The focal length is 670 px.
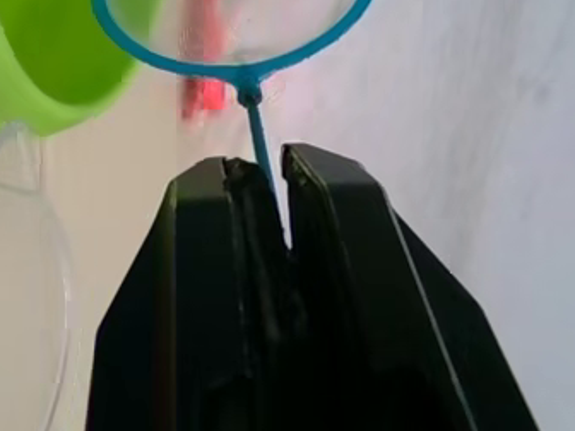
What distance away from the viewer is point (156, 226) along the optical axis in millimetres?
72

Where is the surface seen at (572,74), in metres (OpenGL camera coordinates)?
(0.257, 0.129, -0.639)

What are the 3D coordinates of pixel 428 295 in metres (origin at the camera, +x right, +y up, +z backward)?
(0.013, -0.007, -0.065)

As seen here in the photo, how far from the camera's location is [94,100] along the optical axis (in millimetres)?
190

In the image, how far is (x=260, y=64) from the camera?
17.0 centimetres

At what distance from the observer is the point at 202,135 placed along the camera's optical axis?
19.04 inches

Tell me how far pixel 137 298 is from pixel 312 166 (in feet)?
0.086

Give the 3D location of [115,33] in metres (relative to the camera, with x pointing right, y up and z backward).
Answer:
(-0.044, 0.046, -0.165)

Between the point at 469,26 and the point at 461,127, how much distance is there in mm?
96

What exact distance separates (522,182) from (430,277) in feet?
2.115

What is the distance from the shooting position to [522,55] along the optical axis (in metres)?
0.644

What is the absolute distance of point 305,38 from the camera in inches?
6.91

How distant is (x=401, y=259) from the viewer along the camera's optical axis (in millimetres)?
67

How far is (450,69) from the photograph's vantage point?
660 mm

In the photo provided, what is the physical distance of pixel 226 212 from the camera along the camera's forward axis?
0.072 m

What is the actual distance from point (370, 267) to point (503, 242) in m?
0.662

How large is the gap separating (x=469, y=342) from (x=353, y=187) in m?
0.020
